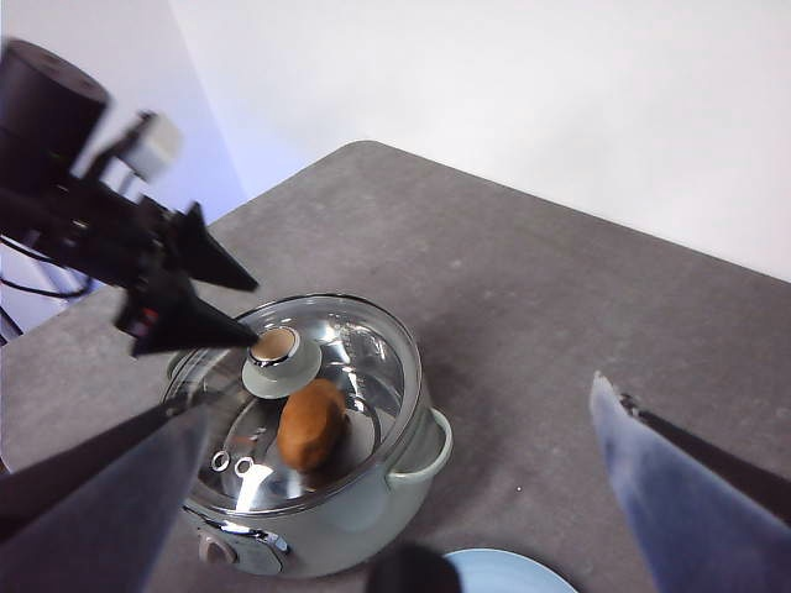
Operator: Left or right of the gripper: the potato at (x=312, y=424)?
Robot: left
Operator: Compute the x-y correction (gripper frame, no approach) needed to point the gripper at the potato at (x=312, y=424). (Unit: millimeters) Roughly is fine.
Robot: left by 85, then down by 225
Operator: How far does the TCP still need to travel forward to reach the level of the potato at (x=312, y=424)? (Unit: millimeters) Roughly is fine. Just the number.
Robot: 321
